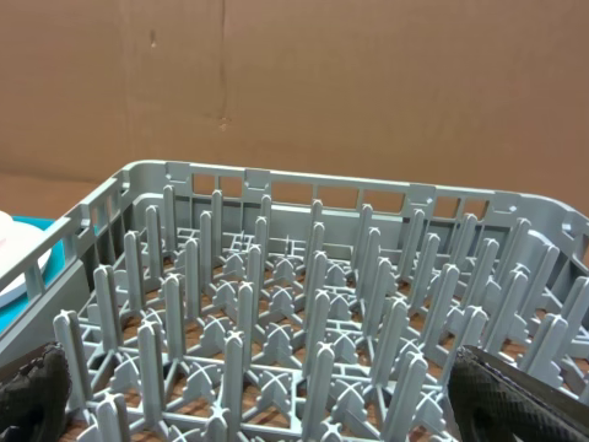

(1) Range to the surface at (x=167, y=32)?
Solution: 20.9 inches
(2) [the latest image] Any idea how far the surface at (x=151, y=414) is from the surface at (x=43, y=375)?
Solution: 7.8 inches
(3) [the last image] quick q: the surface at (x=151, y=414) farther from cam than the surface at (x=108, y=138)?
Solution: no
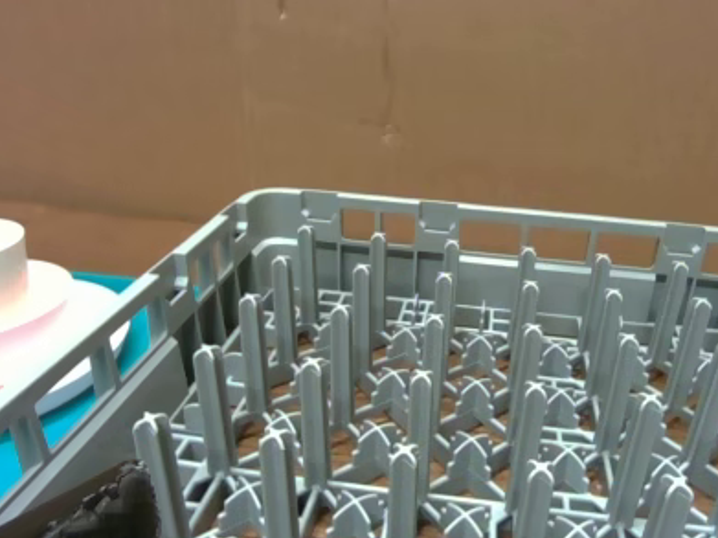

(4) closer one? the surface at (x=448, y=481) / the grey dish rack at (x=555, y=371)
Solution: the surface at (x=448, y=481)
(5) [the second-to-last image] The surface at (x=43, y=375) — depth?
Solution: 3.1 inches
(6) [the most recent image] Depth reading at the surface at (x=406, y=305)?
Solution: 19.3 inches
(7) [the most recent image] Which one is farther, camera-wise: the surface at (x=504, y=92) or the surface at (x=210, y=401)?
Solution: the surface at (x=504, y=92)
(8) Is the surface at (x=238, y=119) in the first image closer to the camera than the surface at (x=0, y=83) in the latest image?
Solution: yes
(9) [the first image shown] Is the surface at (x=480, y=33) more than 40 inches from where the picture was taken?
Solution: no
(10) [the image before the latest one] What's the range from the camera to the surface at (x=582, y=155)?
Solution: 22.4 inches
